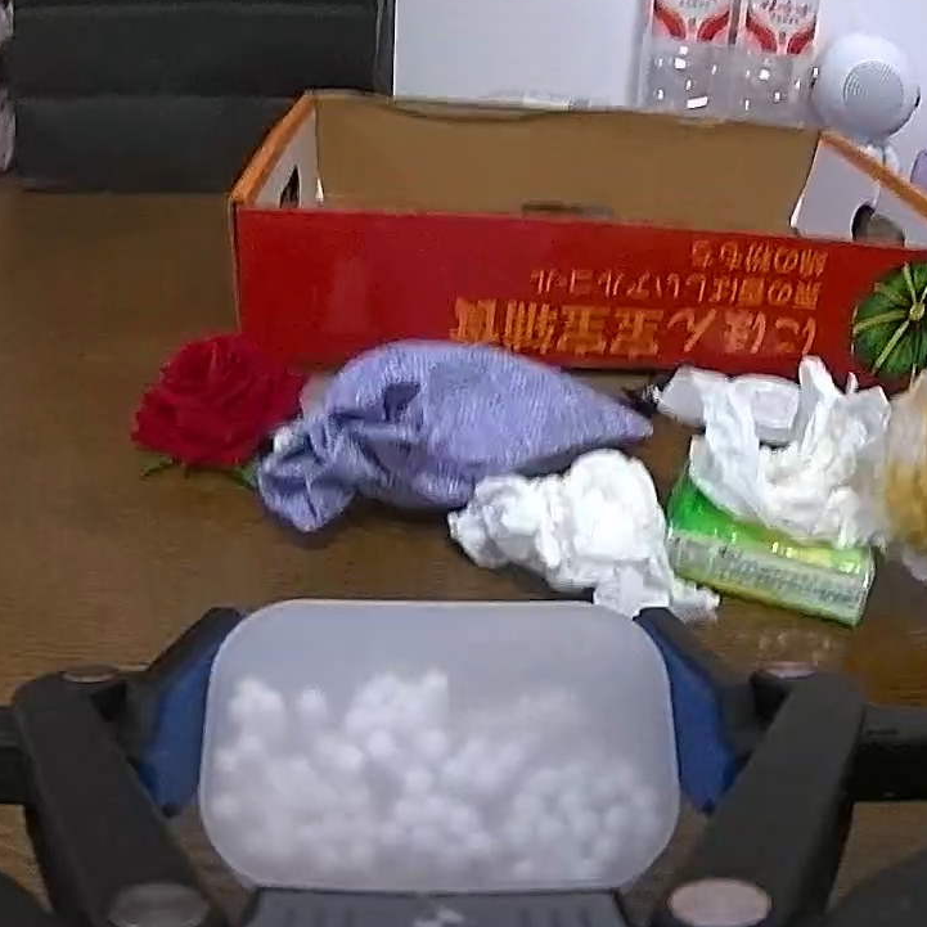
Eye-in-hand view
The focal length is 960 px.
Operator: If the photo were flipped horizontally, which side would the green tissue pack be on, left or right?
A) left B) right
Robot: A
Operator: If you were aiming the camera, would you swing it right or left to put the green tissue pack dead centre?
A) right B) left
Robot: A
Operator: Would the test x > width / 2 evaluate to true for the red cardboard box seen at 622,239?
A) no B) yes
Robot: B
